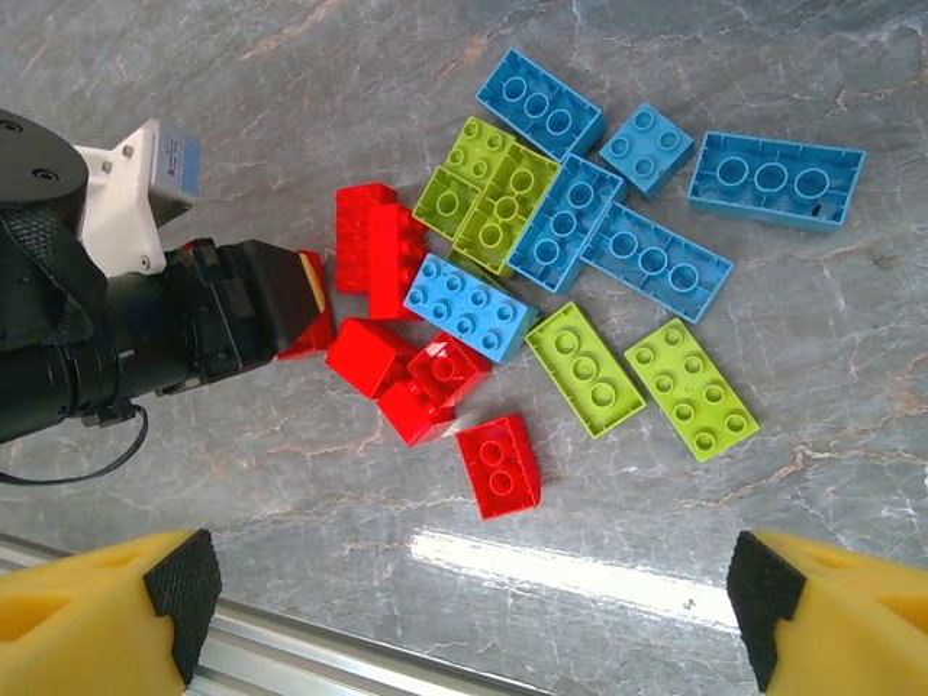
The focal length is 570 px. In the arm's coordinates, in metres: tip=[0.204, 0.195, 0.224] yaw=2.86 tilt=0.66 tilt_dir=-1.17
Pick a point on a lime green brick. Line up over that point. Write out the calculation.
Lime green brick: pixel (674, 369)
Spot straight below the gripper: (655, 430)
Error right in the image ≈ 0.011 m
Error up in the image ≈ 0.030 m
Image right, in the arm's axes = (cos(yaw), sin(yaw)) = (cos(2.86), sin(2.86)) = (-0.961, 0.278)
Image up, in the arm's axes = (-sin(yaw), cos(yaw)) = (-0.278, -0.961)
Move = error right · image right + error up · image up = 0.011 · (-0.961, 0.278) + 0.030 · (-0.278, -0.961) = (-0.019, -0.026) m
New position = tip + move = (0.204, 0.195) + (-0.019, -0.026) = (0.185, 0.169) m
Length of the move = √((-0.019)² + (-0.026)²) = 0.032 m
Already lined up (within 0.02 m)? 0.032 ≥ 0.02, so no
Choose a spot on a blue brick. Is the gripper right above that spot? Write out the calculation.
Blue brick: pixel (780, 181)
Spot straight below the gripper: (655, 430)
Error right in the image ≈ 0.058 m
Error up in the image ≈ 0.114 m
Image right, in the arm's axes = (cos(yaw), sin(yaw)) = (cos(2.86), sin(2.86)) = (-0.961, 0.278)
Image up, in the arm's axes = (-sin(yaw), cos(yaw)) = (-0.278, -0.961)
Move = error right · image right + error up · image up = 0.058 · (-0.961, 0.278) + 0.114 · (-0.278, -0.961) = (-0.087, -0.093) m
New position = tip + move = (0.204, 0.195) + (-0.087, -0.093) = (0.117, 0.102) m
Length of the move = √((-0.087)² + (-0.093)²) = 0.127 m
Lined up (within 0.02 m)? 0.127 ≥ 0.02, so no
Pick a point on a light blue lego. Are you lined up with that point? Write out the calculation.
Light blue lego: pixel (487, 319)
Spot straight below the gripper: (655, 430)
Error right in the image ≈ -0.075 m
Error up in the image ≈ 0.055 m
Image right, in the arm's axes = (cos(yaw), sin(yaw)) = (cos(2.86), sin(2.86)) = (-0.961, 0.278)
Image up, in the arm's axes = (-sin(yaw), cos(yaw)) = (-0.278, -0.961)
Move = error right · image right + error up · image up = -0.075 · (-0.961, 0.278) + 0.055 · (-0.278, -0.961) = (0.057, -0.074) m
New position = tip + move = (0.204, 0.195) + (0.057, -0.074) = (0.261, 0.121) m
Length of the move = √(0.057² + (-0.074)²) = 0.093 m
Lined up (within 0.02 m)? 0.093 ≥ 0.02, so no
